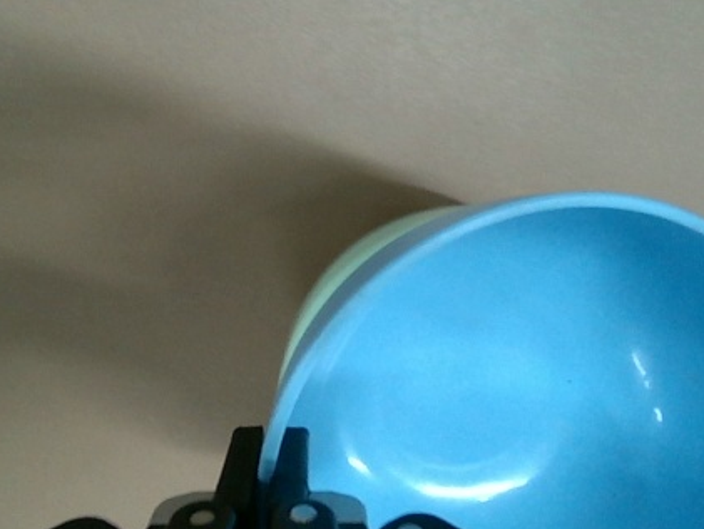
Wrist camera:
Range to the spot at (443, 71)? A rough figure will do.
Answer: ~10 inches
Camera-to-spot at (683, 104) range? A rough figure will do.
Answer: ~11 inches
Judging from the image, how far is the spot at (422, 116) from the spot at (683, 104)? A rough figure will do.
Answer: ~4 inches
